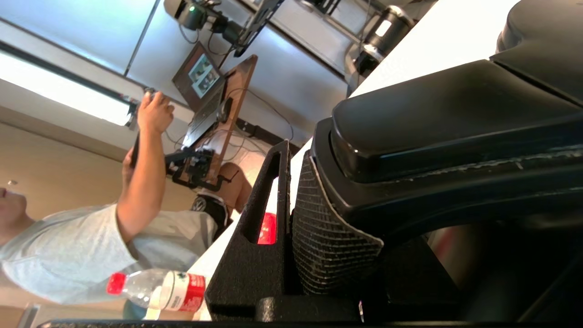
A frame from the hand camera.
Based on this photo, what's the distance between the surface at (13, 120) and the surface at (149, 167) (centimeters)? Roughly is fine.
262 cm.
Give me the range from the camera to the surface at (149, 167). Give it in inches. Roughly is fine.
31 in.
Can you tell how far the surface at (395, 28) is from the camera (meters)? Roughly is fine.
1.04 m.
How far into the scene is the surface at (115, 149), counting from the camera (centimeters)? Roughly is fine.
295 cm.
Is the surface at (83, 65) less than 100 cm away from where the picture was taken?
Nope.
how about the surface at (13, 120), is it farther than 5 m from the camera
Nope.
